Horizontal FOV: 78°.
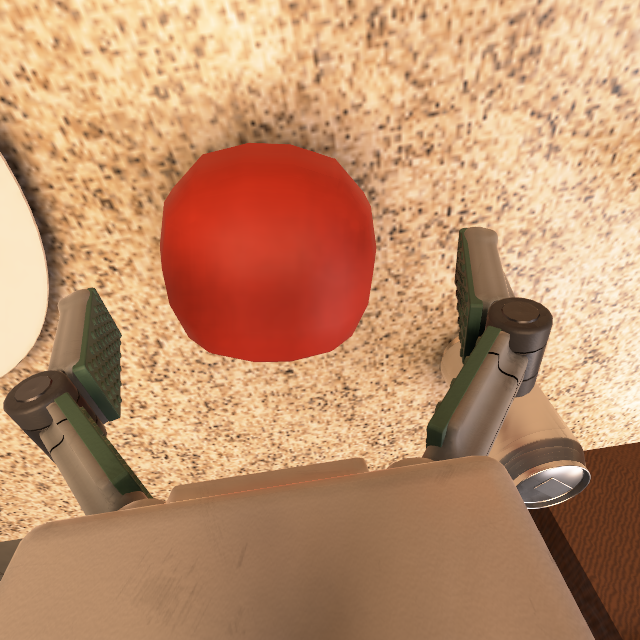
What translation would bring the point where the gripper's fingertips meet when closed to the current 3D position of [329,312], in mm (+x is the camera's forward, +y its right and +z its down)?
(22, 19, 11)

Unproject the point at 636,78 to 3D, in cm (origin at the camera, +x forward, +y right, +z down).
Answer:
(22.8, 18.4, -14.0)

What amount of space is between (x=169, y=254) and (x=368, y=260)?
89mm

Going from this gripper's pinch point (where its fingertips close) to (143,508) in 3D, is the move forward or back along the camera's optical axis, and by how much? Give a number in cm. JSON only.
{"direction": "back", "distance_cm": 9.5}

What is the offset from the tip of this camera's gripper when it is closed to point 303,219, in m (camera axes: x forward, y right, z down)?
(0.003, 0.008, -0.026)

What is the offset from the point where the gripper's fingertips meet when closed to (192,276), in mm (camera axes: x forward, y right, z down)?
(8, -38, -4)

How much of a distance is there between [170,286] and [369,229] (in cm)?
9.6

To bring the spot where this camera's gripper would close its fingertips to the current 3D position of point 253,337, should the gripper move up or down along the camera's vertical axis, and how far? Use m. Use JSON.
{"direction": "down", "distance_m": 0.023}

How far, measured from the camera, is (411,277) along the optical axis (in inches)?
11.69

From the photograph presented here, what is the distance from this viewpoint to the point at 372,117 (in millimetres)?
228

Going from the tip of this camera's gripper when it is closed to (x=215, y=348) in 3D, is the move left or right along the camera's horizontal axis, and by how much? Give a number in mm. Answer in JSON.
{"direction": "left", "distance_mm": 36}

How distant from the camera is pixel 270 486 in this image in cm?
6.6

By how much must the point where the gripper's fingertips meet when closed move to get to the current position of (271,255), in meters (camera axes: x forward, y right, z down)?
(0.002, -0.005, -0.011)

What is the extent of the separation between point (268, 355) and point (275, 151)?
9.5 cm

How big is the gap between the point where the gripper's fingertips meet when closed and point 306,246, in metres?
0.018

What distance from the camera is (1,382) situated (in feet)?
1.063

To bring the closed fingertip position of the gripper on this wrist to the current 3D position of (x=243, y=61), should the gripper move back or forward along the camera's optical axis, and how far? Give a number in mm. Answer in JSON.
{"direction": "forward", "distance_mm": 49}

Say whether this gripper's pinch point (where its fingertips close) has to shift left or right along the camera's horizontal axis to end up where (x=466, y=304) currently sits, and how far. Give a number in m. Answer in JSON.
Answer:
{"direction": "right", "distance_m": 0.060}

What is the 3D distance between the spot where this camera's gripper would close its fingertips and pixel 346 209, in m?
0.043

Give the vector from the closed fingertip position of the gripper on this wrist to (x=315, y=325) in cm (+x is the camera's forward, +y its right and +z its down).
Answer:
(2.3, 1.3, 1.7)
